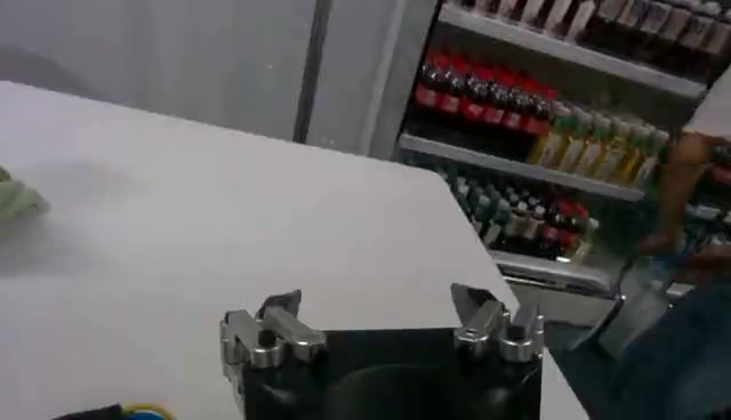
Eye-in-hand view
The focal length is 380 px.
Question: How far does the green scrap lie from the point of view of this shot (m)? Digits only.
Answer: 0.34

Question: Measured from the camera, is point (286, 24) farther than point (168, 400)? Answer yes or no.
Answer: Yes

